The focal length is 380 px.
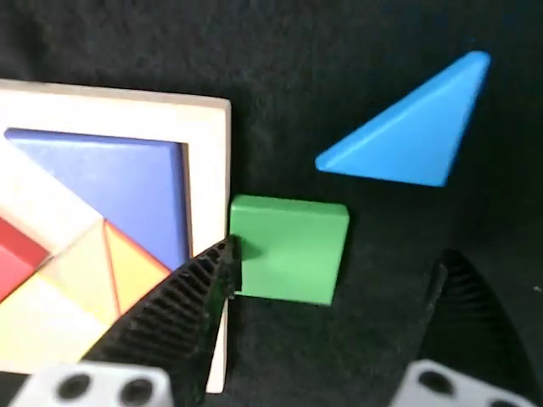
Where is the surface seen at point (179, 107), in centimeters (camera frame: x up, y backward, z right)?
(2.4, -10.0, -2.3)

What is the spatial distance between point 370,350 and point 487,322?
0.071m

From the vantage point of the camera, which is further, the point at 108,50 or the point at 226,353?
the point at 226,353

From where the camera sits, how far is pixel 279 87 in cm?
10.3

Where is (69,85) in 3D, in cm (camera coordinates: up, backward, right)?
(3.1, -10.5, -5.4)

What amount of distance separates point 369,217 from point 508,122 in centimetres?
4.5

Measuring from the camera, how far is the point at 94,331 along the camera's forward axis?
15.2cm

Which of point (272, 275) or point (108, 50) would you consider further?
point (272, 275)

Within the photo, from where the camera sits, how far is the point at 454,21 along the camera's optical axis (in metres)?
0.092

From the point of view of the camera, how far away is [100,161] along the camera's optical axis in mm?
109

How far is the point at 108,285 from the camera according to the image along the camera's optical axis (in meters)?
0.138

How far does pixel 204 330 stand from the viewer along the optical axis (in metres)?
0.092

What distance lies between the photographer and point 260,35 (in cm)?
9.7

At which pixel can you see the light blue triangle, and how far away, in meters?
(416, 136), 0.098 meters

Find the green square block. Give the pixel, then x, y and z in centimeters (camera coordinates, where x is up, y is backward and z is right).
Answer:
(288, 249), at (-1.7, -12.3, 0.7)

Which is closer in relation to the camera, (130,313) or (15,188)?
(130,313)

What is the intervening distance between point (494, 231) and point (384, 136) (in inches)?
2.09

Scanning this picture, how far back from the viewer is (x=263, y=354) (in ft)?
0.521
